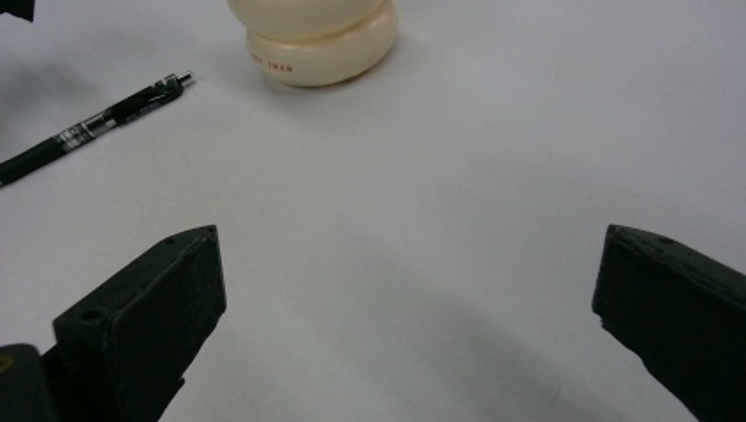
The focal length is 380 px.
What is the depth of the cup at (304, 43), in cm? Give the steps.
Actual size ≈ 9.0 cm
Edge pixels: (248, 43), (393, 43)
Size in the image = 393 - 248 = 145 px
Depth = focal length * actual size / size in the image = 380 * 9.0 / 145 = 23.6 cm
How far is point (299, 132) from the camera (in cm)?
22.4
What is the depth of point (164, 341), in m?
0.068
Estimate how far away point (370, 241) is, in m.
0.171
